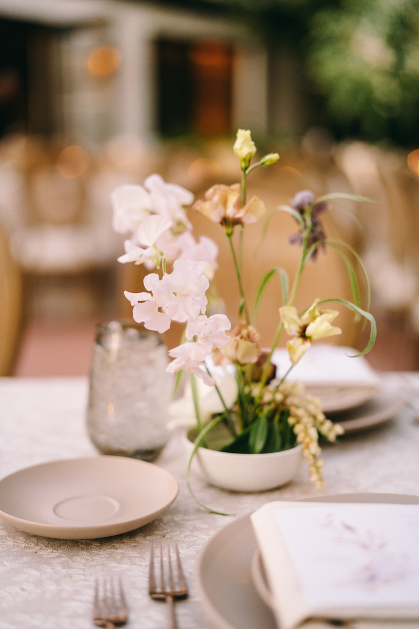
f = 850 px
Q1. The white ceramic bowl vase length? Tell me briefly.
A1. Roughly 10.8 cm at its longest.

Q2. Distance from the white linen napkin at [327, 366] to the white ceramic bowl vase at [244, 467]? Tell me briefly.
A2. Around 29.2 cm.

Q3. Which of the white ceramic bowl vase and the white linen napkin at [327, 366] is at the greater distance from the camera? Answer in a sentence.
A3. The white linen napkin lies farther out.

